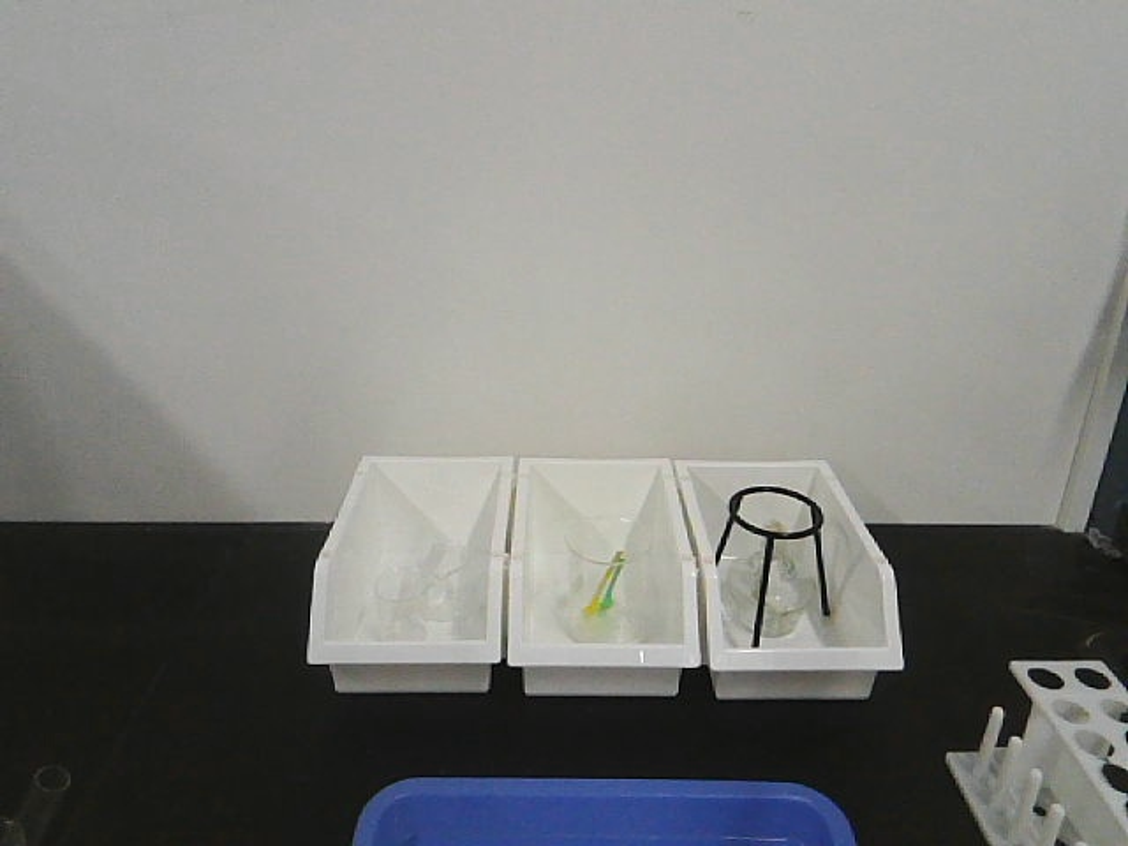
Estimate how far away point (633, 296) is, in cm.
87.0
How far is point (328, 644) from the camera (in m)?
0.70
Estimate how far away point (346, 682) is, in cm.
73.1
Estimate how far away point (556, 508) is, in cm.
88.9
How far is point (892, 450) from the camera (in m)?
0.94
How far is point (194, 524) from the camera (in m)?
0.98
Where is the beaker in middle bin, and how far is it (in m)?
(598, 554), 0.894 m
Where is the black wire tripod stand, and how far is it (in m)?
(818, 508), 0.841 m
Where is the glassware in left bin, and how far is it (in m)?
(404, 603), 0.824 m
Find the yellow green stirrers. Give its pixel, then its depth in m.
(603, 600), 0.807 m
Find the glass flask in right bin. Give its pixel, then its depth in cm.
(785, 610), 81.3 cm
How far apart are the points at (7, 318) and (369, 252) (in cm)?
37.5
